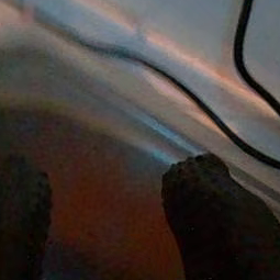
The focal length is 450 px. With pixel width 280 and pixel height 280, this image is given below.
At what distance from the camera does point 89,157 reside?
29.3 centimetres

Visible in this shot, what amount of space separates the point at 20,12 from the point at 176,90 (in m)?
0.144

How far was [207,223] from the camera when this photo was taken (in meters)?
0.083

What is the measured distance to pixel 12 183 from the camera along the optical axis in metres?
0.082

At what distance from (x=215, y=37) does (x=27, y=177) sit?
1.016 ft

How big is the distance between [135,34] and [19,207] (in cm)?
32.3

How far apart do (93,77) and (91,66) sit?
0.050 feet

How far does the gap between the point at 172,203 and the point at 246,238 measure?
2.5cm

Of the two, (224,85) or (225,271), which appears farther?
(224,85)

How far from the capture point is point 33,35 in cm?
32.4

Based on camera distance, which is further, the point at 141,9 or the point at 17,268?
the point at 141,9

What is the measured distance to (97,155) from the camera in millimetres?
295

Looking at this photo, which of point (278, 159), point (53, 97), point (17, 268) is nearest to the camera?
point (17, 268)

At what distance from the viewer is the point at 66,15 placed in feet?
1.257

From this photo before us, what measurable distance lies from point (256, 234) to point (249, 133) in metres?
0.296

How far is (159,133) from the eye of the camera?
1.021 feet

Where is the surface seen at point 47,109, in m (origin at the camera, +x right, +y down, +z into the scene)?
(-0.060, -0.020, 0.276)

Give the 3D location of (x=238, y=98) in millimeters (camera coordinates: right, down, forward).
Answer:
(78, -34, 366)

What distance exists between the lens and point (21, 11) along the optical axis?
1.139ft

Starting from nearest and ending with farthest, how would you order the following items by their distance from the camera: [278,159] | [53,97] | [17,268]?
1. [17,268]
2. [53,97]
3. [278,159]

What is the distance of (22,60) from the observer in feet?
0.943

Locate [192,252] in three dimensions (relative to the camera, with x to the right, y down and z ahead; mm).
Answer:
(10, 22, 87)

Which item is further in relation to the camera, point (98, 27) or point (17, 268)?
point (98, 27)
